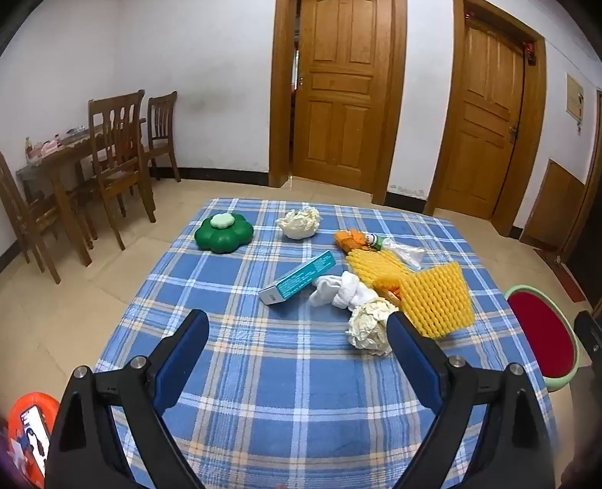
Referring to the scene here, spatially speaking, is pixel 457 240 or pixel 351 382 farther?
pixel 457 240

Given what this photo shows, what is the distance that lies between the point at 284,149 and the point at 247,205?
5.319 feet

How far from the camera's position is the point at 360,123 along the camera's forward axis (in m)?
1.744

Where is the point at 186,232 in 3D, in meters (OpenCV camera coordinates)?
(-0.203, -0.021, 0.386)

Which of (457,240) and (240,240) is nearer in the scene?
(240,240)

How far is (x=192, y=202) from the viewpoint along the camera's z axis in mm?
1749

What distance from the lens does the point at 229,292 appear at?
0.931ft

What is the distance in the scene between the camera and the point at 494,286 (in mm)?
303

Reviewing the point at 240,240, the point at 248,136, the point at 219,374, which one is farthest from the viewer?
the point at 248,136

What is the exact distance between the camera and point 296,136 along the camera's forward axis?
6.676 feet

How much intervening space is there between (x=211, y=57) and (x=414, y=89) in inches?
64.12

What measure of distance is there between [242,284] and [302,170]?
2027mm

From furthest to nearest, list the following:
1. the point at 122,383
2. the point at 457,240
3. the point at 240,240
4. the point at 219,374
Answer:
the point at 457,240 > the point at 240,240 > the point at 219,374 > the point at 122,383

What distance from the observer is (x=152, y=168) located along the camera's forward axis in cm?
213.9

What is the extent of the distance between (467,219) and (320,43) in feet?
6.706

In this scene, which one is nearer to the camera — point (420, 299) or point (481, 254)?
point (420, 299)

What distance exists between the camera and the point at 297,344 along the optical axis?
23.1 centimetres

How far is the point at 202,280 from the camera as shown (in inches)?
11.69

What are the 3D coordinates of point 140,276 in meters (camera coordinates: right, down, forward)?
(-0.866, 0.170, 1.055)

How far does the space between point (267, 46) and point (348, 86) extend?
0.735m

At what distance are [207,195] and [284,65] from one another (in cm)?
124.7

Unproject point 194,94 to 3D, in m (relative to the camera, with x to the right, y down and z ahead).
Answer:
(-0.944, -1.335, 1.645)

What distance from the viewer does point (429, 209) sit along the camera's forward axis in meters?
1.759
